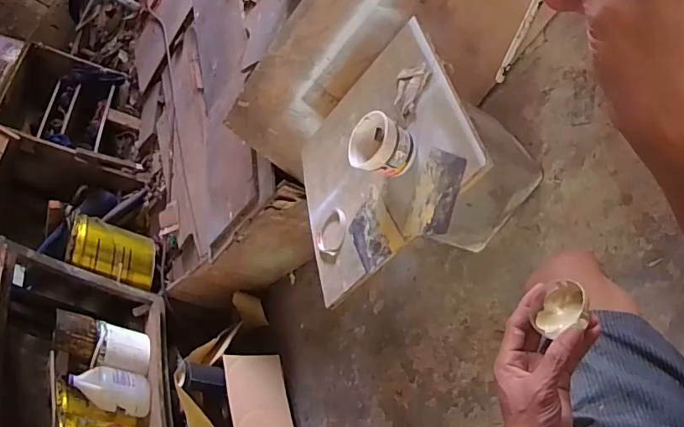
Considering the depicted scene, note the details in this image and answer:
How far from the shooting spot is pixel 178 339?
6.794 ft

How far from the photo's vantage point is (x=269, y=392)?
1.523 m

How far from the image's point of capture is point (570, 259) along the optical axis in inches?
23.97

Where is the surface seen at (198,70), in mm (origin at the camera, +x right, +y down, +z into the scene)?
(-618, -546, 2012)

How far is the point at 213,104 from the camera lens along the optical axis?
1.839 meters

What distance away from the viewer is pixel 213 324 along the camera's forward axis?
1.975 metres

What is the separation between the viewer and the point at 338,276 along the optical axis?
0.916 metres

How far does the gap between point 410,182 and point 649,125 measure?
1.945 ft

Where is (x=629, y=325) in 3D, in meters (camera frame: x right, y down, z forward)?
(0.319, 0.143, 0.522)

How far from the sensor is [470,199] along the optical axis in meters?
0.962

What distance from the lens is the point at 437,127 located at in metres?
0.798

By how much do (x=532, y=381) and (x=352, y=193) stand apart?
1.952 feet

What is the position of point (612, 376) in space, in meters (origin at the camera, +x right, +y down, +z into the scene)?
(0.276, 0.191, 0.487)

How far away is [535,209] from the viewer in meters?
0.990
